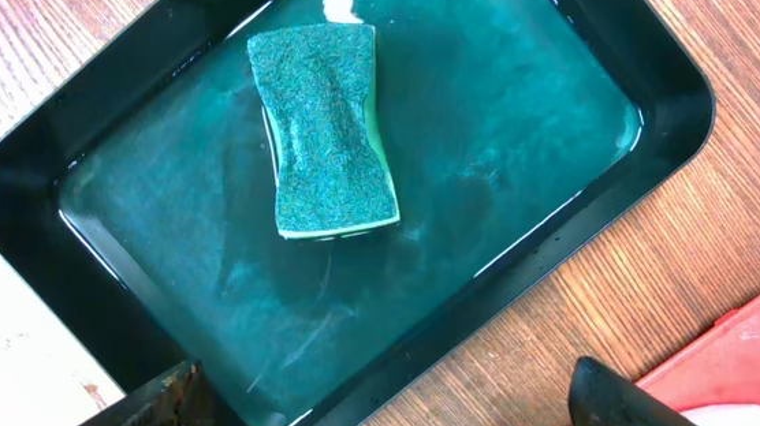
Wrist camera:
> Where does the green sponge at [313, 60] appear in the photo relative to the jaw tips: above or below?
Above
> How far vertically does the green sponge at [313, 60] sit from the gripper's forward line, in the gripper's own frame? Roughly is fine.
53 millimetres up
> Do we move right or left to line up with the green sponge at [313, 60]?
Left
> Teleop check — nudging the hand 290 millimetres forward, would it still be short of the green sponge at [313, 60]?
No
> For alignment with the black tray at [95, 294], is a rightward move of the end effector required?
No
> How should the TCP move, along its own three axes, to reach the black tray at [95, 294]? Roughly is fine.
145 millimetres left, 53 millimetres down, 108 millimetres forward
